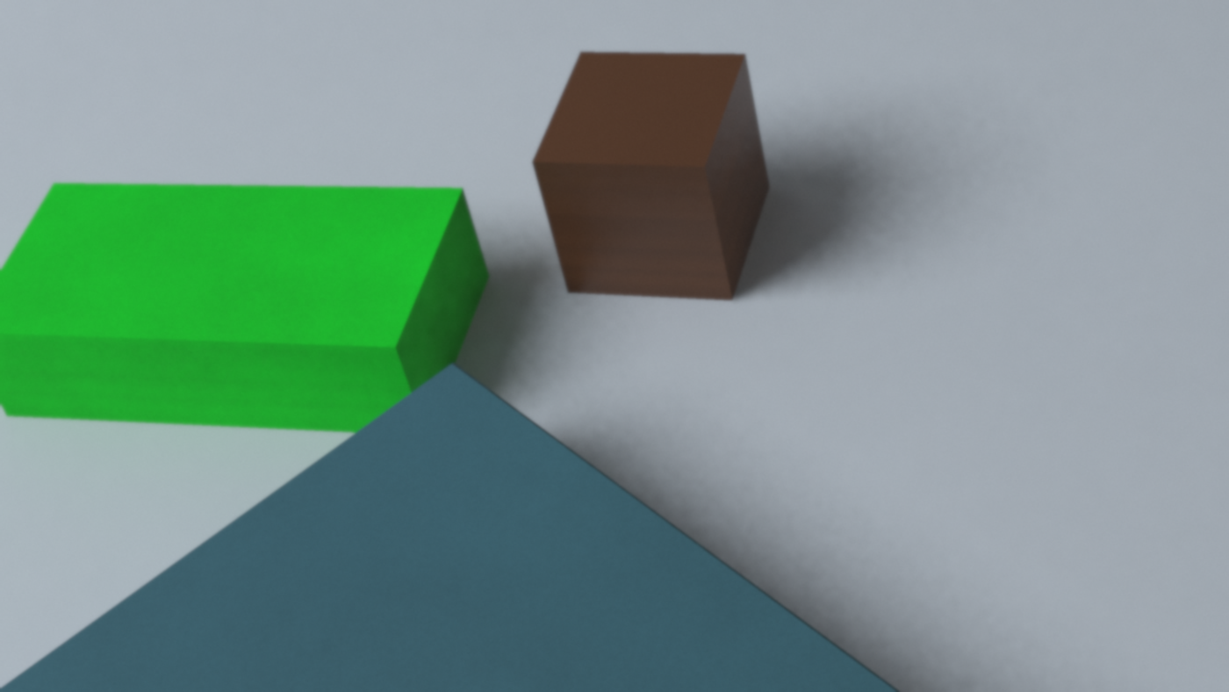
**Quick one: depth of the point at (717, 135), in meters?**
0.41 m

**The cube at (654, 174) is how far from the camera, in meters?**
0.41 m

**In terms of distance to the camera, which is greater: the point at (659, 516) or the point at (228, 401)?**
The point at (228, 401)

